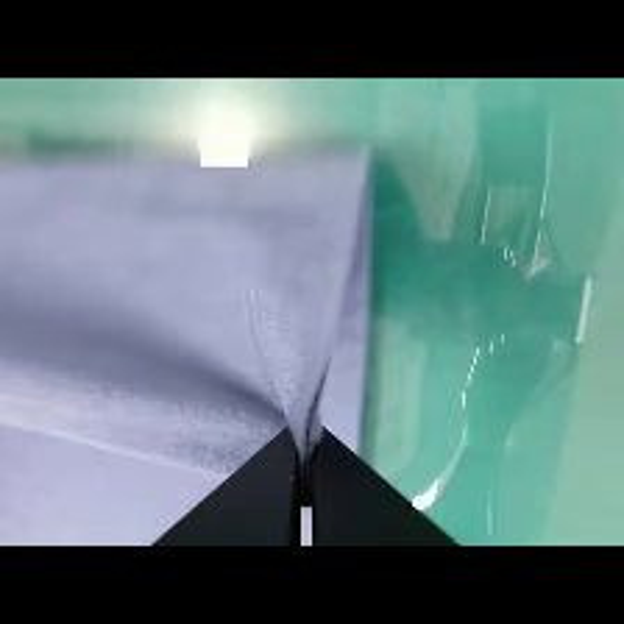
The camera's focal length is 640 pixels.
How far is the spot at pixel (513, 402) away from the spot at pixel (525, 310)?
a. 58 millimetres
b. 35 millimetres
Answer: b
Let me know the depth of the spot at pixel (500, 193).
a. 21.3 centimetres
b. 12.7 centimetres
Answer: a
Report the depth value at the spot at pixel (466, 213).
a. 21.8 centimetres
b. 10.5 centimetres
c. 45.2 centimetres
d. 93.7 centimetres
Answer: a
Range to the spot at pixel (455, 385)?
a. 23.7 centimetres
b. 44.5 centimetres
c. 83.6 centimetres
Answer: a
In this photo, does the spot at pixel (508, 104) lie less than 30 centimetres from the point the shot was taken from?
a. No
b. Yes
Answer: b
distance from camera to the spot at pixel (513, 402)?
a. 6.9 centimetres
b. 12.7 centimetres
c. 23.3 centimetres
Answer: c
